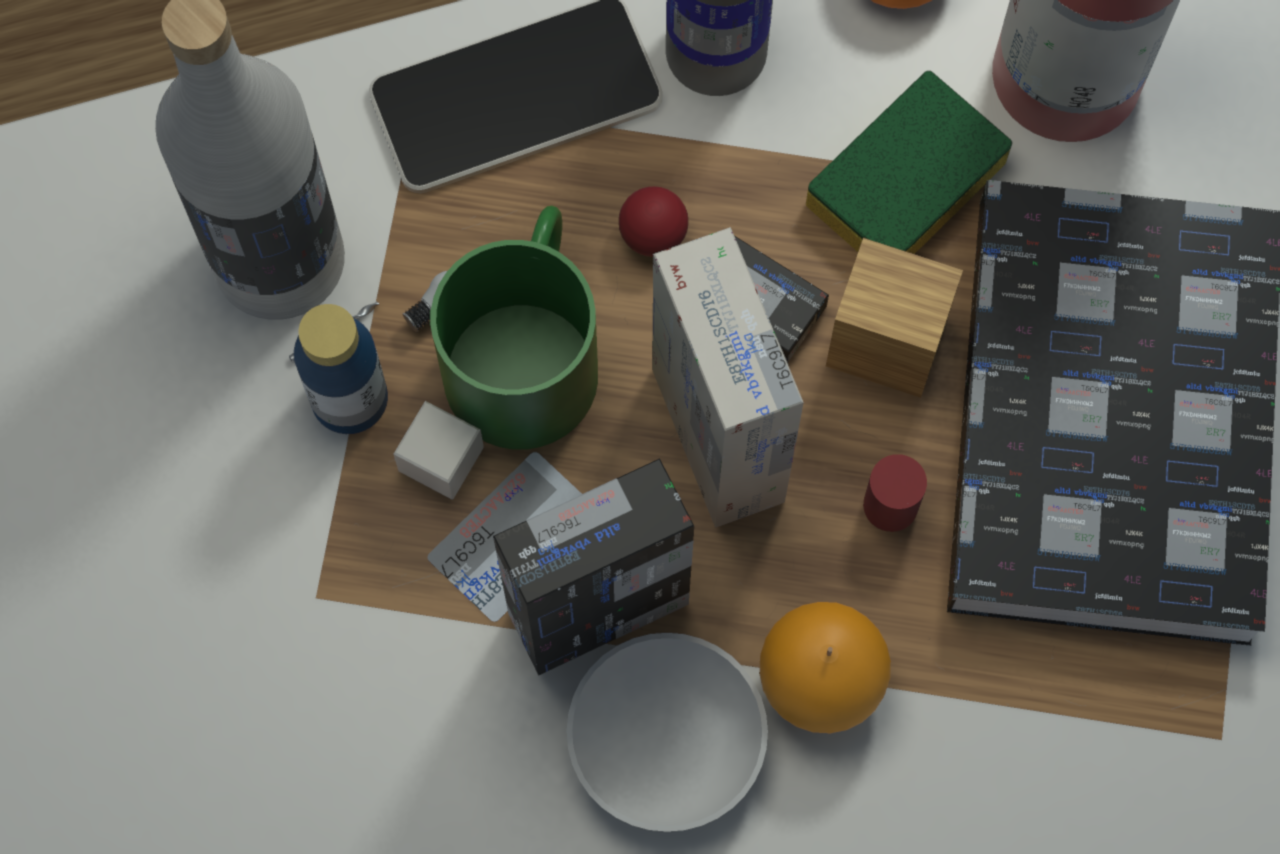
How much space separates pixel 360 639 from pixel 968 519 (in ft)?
1.106

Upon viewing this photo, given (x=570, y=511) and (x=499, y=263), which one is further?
(x=499, y=263)

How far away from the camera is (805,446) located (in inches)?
58.31

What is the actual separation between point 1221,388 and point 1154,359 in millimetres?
40

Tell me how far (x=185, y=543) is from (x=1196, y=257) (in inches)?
22.98

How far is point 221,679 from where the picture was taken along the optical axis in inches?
56.73

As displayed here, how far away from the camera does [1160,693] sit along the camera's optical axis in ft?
4.719

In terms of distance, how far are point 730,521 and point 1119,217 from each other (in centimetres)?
27.8

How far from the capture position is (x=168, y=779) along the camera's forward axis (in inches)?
56.07

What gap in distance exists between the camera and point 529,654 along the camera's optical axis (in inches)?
56.40

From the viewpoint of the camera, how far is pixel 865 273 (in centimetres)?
143.0

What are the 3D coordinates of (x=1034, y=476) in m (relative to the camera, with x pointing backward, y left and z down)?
(-1.440, -0.214, 0.027)

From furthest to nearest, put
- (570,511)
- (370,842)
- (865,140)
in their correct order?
(865,140) → (370,842) → (570,511)

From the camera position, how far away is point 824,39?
5.111ft

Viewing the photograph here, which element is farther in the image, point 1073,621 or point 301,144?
point 1073,621

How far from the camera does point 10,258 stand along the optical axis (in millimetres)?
1516

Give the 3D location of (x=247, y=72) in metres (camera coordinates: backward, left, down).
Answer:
(-1.291, 0.191, -0.173)
